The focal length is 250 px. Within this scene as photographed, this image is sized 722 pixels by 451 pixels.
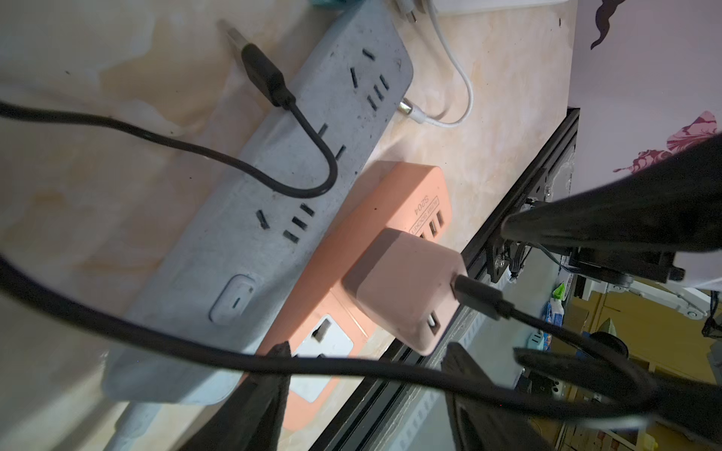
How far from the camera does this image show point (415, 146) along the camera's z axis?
0.194 m

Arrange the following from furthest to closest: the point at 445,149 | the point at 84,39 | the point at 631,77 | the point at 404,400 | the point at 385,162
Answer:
the point at 631,77, the point at 404,400, the point at 445,149, the point at 385,162, the point at 84,39

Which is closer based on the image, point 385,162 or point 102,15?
point 102,15

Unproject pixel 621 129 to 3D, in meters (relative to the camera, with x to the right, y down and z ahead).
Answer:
(0.511, -0.163, 0.500)

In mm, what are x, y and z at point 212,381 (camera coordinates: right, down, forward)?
(-58, 59, 97)

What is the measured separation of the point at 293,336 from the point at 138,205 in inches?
3.05

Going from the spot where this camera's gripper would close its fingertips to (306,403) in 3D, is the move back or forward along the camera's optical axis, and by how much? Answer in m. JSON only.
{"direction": "forward", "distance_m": 0.033}

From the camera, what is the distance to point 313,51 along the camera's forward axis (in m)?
0.114

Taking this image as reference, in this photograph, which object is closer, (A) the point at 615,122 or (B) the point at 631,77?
(B) the point at 631,77

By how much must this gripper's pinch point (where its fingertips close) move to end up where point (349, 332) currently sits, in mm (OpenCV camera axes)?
(-8, 9, 44)

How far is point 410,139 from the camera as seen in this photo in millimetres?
188

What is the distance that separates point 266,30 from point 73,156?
8.2cm

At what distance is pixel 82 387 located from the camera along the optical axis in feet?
0.302

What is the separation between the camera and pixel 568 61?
0.417 m

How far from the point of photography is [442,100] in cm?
20.5

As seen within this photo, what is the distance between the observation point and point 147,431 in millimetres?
109

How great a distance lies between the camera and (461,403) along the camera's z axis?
7.8cm

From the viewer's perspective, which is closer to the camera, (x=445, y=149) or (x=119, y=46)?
(x=119, y=46)

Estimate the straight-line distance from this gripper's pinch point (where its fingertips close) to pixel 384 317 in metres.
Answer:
0.020

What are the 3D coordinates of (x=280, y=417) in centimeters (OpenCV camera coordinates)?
(-2.9, 6.6, 8.9)

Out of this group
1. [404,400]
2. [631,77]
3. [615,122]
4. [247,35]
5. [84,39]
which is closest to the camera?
[84,39]

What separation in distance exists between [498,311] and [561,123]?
0.543 metres

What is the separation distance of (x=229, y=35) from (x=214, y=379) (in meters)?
0.127

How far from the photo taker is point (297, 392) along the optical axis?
0.123 metres

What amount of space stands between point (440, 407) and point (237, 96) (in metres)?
0.377

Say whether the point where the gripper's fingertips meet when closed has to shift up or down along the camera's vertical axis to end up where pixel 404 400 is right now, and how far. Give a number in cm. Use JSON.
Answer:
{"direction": "down", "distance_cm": 12.0}
